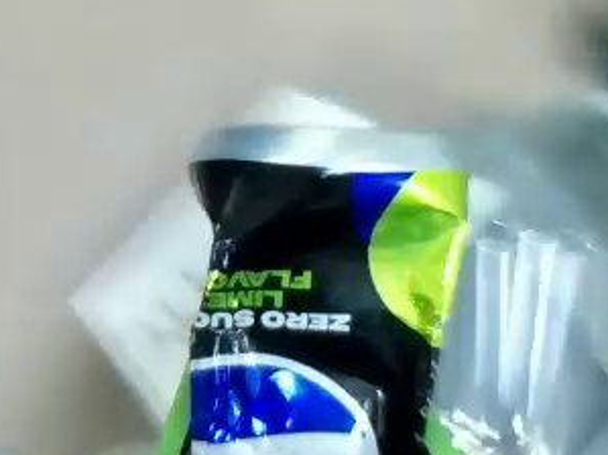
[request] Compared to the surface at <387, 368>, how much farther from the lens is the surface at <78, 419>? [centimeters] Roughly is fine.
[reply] About 16 cm.
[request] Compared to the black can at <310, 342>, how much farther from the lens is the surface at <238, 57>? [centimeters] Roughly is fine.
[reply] About 22 cm.
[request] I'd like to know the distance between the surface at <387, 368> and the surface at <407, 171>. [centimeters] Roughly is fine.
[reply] About 3 cm.
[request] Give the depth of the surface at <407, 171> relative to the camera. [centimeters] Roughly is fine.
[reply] About 13 cm.
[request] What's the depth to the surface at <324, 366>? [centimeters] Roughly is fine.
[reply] About 12 cm.
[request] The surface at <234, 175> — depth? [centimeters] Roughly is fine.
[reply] About 13 cm.
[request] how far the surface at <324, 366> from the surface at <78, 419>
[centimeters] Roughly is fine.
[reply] About 19 cm.
